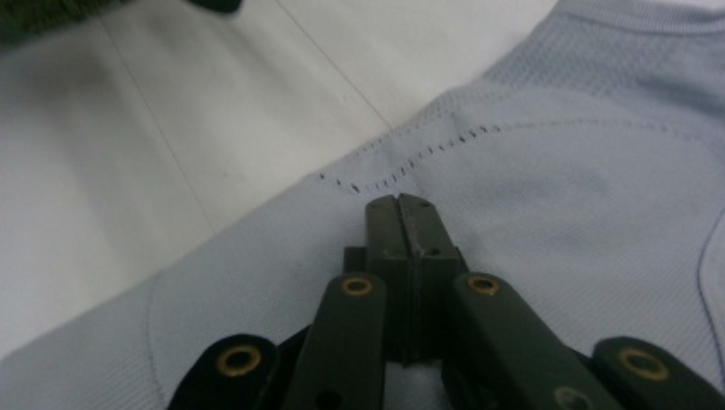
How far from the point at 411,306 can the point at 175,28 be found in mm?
218

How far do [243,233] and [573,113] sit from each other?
0.497ft

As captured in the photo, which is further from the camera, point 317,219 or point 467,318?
point 317,219

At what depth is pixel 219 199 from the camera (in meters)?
0.168

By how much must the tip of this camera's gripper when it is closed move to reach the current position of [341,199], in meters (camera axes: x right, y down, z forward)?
(-0.017, -0.009, 0.041)

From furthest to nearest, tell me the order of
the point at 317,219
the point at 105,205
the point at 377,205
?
the point at 105,205 > the point at 317,219 > the point at 377,205

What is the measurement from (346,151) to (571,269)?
0.340 ft

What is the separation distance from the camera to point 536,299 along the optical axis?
0.374 ft

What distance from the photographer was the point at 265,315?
0.393ft

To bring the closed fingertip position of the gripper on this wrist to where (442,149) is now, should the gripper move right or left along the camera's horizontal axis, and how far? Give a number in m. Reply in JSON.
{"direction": "right", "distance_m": 0.025}

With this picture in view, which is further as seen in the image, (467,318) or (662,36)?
(662,36)

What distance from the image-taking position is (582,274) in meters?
0.120

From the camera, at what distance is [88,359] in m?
0.120

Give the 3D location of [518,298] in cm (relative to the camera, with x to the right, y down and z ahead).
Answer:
(2.9, 1.7, 6.7)

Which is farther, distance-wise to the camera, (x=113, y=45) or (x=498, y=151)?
(x=113, y=45)

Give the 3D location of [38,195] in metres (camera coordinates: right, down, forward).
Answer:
(-0.152, -0.004, 0.173)

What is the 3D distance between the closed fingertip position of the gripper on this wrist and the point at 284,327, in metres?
0.046

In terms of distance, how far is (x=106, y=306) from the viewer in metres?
0.140

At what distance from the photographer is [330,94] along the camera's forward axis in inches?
7.42

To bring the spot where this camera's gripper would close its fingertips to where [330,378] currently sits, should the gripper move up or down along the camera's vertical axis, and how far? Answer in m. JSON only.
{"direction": "down", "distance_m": 0.017}

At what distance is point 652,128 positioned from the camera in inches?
6.35

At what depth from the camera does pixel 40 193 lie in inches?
6.83

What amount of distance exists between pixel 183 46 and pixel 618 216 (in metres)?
0.226

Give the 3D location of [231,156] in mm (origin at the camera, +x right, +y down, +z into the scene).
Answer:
(-62, -23, 176)

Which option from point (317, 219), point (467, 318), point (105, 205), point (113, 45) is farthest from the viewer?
point (113, 45)

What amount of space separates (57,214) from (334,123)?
134 millimetres

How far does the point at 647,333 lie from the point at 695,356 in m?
0.011
